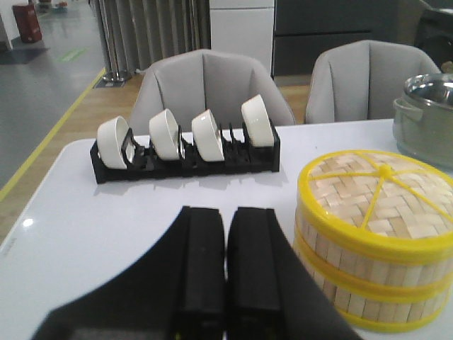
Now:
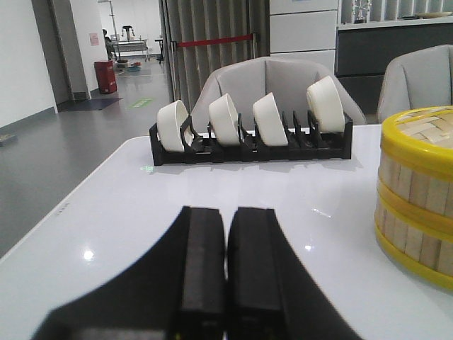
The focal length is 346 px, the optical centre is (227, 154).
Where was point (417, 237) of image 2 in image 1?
[320, 279]
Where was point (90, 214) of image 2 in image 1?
[39, 252]
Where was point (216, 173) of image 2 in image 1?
[159, 191]
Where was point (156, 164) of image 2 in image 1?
[98, 182]
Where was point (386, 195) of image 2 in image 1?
[300, 241]
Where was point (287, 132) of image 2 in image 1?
[223, 144]
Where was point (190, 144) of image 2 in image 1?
[131, 161]
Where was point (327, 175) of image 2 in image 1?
[258, 192]
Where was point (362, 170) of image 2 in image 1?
[288, 185]
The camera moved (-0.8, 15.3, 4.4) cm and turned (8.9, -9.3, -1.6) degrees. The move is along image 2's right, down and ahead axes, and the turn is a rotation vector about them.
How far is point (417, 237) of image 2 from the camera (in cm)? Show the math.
Match in image 1: (320, 279)
Lens distortion: small
Without the rotation = (320, 279) rotated by (-8.9, 9.3, 1.6) degrees = (389, 358)
Parallax in y = 358 − 237 = 121 px
Pixels from centre = 358 − 154 = 204 px
Depth = (focal length × move down − pixels from centre × move ahead) / parallax = (346 × 15.3 − 204 × 4.4) / 121 = (5293.8 − 897.6) / 121 = 4396.2 / 121 = 36.3 cm
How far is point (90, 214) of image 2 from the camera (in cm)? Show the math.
Match in image 1: (39, 252)
Lens distortion: small
Without the rotation = (39, 252) rotated by (-8.9, 9.3, 1.6) degrees = (95, 299)
Parallax in y = 299 − 214 = 85 px
Pixels from centre = 299 − 154 = 145 px
Depth = (focal length × move down − pixels from centre × move ahead) / parallax = (346 × 15.3 − 145 × 4.4) / 85 = (5293.8 − 638) / 85 = 4655.8 / 85 = 54.8 cm
